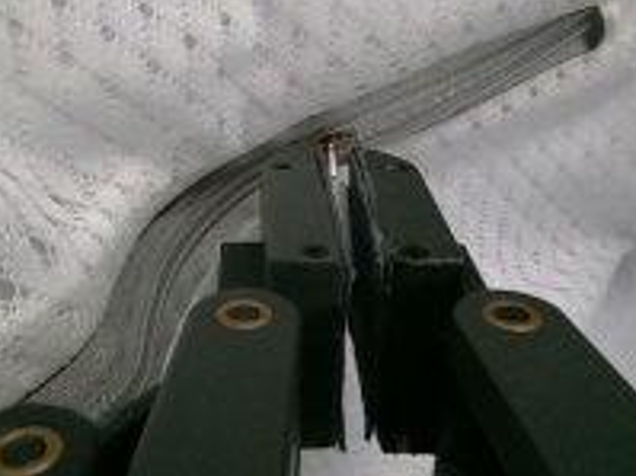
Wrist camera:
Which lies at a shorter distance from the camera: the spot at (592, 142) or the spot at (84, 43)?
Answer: spot at (84, 43)
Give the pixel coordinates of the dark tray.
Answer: Can't see any dark tray.
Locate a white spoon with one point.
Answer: No white spoon visible.
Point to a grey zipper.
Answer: (480, 81)
